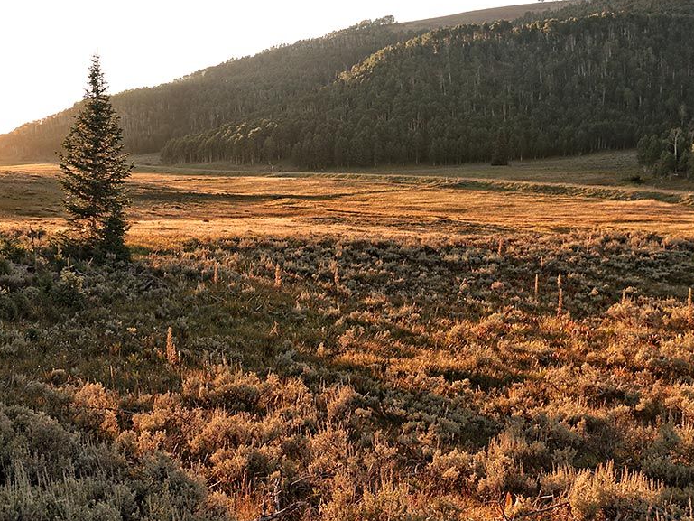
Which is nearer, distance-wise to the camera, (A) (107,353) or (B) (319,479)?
(B) (319,479)

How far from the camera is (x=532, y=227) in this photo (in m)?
40.8

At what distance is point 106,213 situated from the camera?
19.1m

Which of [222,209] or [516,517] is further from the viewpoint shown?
[222,209]

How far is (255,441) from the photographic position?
655cm

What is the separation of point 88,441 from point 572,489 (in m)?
5.65

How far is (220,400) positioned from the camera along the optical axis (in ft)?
26.7

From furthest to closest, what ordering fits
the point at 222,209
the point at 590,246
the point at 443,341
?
the point at 222,209 > the point at 590,246 > the point at 443,341

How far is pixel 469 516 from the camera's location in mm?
5249

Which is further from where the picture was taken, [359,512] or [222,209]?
[222,209]

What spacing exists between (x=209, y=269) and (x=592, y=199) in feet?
217

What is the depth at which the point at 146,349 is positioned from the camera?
10.4m

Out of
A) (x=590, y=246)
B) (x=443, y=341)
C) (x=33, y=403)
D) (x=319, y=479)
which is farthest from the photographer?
(x=590, y=246)

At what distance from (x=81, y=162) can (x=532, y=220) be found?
3842 cm

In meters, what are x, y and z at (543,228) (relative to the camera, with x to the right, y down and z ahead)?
(15.22, -2.44, 39.45)

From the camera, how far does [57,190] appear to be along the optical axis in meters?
56.9

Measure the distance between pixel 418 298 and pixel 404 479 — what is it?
490 inches

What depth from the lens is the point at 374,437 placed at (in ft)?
23.3

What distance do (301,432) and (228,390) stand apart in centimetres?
184

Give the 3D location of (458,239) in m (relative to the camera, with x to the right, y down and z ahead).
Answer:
(6.68, -1.25, 30.50)

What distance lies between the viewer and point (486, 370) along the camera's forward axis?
36.1ft

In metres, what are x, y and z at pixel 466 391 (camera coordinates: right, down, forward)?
(2.27, 2.52, 9.59)

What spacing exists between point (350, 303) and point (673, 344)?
361 inches
